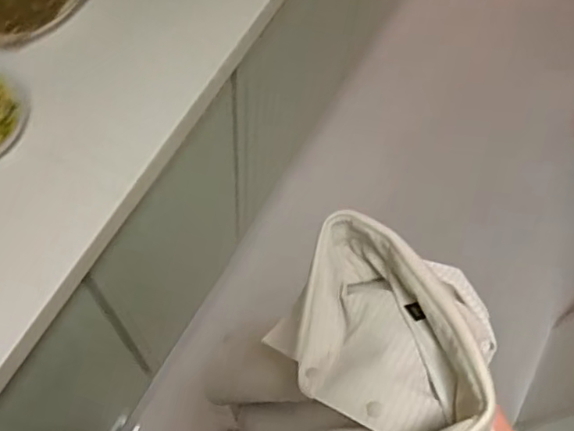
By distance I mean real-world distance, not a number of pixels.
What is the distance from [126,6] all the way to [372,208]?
0.999 meters

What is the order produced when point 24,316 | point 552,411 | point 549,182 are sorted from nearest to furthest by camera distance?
point 24,316, point 552,411, point 549,182

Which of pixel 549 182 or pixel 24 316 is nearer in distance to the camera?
pixel 24 316

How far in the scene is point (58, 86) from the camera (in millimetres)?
761

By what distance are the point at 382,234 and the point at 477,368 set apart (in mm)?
116

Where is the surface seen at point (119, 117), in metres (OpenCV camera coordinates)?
(-0.223, -0.129, 0.756)

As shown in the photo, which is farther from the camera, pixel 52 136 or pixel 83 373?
pixel 83 373

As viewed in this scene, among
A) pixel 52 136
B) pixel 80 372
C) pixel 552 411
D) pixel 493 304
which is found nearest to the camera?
pixel 52 136

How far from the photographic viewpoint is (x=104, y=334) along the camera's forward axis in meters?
1.114

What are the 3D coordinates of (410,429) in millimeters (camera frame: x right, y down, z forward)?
(74, 131, 358)

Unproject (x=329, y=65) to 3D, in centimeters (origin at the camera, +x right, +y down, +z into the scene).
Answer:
(9.9, -38.2, 155.4)

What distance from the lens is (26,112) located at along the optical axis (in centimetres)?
74.0

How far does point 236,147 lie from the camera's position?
1.142 metres

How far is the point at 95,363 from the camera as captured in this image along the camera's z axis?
111.1 cm

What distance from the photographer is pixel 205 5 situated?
0.861 meters

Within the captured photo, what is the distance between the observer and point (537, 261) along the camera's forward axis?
1624 mm

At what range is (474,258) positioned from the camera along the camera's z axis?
5.538ft

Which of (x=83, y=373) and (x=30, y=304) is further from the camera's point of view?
(x=83, y=373)

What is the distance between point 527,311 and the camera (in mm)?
1546

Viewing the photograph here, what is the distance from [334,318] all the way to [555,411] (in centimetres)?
106.9

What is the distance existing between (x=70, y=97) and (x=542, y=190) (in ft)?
4.751

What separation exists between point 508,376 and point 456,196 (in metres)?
0.483

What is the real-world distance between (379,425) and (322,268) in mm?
118
